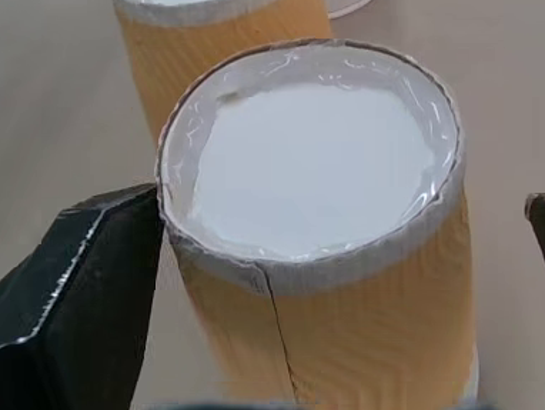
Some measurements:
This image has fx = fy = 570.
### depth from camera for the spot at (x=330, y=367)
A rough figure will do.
Close to 9 centimeters.

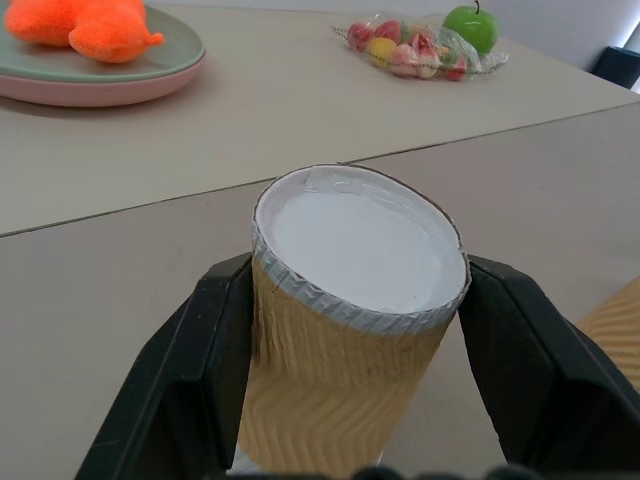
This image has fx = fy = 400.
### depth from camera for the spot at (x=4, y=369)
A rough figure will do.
Close to 14 centimeters.

